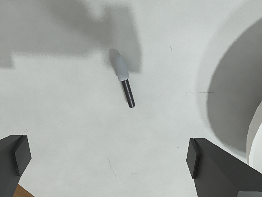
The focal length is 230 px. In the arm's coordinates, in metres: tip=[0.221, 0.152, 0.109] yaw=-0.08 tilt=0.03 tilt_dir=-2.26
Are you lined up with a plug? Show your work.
Plug: at (124, 78)
Spot straight below the gripper: (117, 91)
Offset right in the picture ≈ 0.007 m
Offset up in the picture ≈ 0.018 m
Picture right, in the arm's axes = (cos(yaw), sin(yaw)) = (cos(-0.08), sin(-0.08)) = (0.997, -0.080)
Picture up, in the arm's axes = (-sin(yaw), cos(yaw)) = (0.080, 0.997)
Move = offset right × picture right + offset up × picture up = 0.007 × (0.997, -0.080) + 0.018 × (0.080, 0.997) = (0.008, 0.017) m
New position = tip + move = (0.221, 0.152) + (0.008, 0.017) = (0.229, 0.169) m
Distance to move = √(0.008² + 0.017²) = 0.019 m
Lined up (within 0.02 m)? 0.019 < 0.02, so yes
